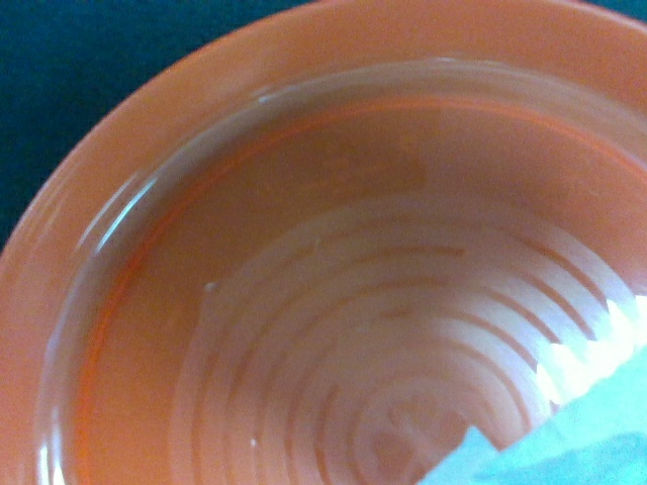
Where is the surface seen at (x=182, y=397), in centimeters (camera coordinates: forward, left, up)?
(13.8, 3.2, -3.4)

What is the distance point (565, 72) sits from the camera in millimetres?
129

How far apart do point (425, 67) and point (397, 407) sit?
7.4 cm

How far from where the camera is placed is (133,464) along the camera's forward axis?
138mm

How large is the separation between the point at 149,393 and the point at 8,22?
0.286 ft

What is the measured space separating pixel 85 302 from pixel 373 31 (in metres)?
0.083

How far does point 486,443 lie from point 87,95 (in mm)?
117

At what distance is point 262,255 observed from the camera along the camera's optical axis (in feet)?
0.447

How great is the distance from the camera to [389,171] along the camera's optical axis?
13.5 centimetres

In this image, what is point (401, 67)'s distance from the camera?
129mm

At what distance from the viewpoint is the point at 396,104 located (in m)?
0.133

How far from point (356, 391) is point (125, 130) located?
7.4 centimetres

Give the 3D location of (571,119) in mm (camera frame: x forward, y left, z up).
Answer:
(133, -53, 27)

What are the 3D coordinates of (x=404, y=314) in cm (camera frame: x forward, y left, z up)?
(13.7, -1.8, -1.6)

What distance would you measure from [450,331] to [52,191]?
0.087 meters

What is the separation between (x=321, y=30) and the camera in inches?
4.79

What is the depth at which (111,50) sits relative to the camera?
0.444 ft

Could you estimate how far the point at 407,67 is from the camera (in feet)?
0.424
